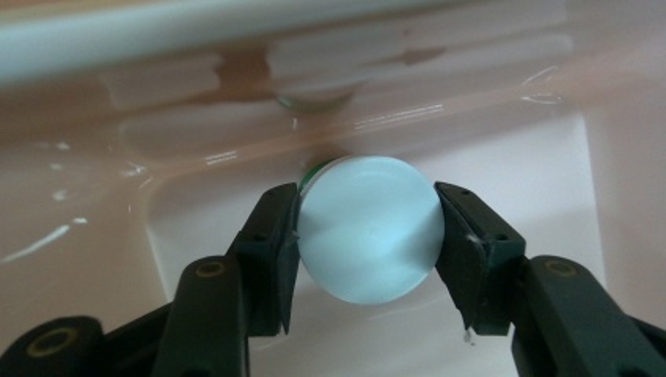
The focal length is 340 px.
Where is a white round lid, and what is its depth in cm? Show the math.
Position in the image: (369, 228)
Edge pixels: (370, 156), (370, 303)
Size in the image = 303 - 156 = 147 px
Real size ~ 4.0 cm
Distance = focal length * real size / size in the image = 340 * 4.0 / 147 = 9.3 cm
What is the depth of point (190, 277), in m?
0.066
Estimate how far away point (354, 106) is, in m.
0.143
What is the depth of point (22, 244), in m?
0.117
